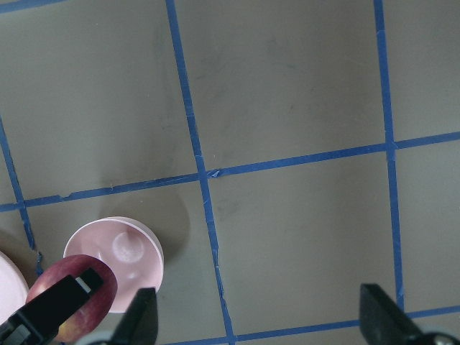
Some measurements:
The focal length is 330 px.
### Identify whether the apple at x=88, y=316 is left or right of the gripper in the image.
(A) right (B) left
(B) left

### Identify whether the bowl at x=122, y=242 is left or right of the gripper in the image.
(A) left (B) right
(A) left

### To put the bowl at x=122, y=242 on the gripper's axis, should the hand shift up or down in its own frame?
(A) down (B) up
(A) down

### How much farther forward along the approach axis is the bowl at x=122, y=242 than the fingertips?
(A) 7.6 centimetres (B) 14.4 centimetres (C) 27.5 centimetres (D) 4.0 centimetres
(C) 27.5 centimetres

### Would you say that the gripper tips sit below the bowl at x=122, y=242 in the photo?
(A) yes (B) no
(A) yes

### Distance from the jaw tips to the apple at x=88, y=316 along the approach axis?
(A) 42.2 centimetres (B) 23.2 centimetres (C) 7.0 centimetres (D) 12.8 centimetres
(D) 12.8 centimetres

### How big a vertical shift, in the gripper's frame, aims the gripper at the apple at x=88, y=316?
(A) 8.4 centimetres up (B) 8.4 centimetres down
(B) 8.4 centimetres down

